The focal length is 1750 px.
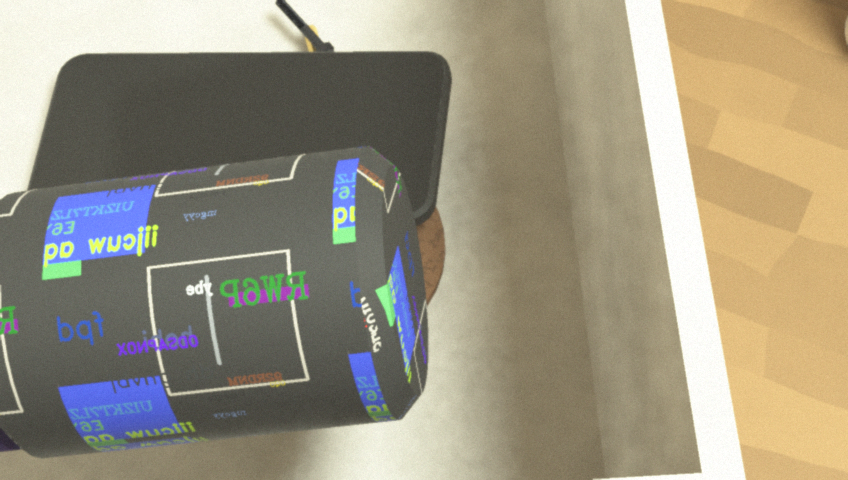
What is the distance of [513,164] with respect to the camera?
2.108ft

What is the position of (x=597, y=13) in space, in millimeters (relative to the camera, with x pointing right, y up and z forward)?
(52, 68, 524)

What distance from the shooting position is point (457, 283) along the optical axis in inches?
24.16

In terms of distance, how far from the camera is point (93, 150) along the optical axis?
24.95 inches

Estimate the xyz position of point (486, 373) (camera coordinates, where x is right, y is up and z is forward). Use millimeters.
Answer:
(21, -45, 593)

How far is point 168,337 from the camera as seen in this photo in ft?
1.487

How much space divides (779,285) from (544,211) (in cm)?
8.7

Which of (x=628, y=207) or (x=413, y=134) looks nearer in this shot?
(x=628, y=207)

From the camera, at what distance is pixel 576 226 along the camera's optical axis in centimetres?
61.7

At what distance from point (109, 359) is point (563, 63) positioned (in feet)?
0.776

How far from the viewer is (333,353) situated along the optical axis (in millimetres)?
450

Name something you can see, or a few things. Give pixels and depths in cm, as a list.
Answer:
- phone [244, 113]: 63.1 cm

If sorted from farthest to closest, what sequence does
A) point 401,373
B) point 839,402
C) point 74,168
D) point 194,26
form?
point 194,26
point 74,168
point 839,402
point 401,373

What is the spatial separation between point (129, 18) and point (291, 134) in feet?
0.342

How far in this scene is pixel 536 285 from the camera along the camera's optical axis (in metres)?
0.613

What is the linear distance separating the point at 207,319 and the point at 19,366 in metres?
0.053

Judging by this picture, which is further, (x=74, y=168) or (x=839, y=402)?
(x=74, y=168)

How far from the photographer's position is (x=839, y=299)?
61.2 cm
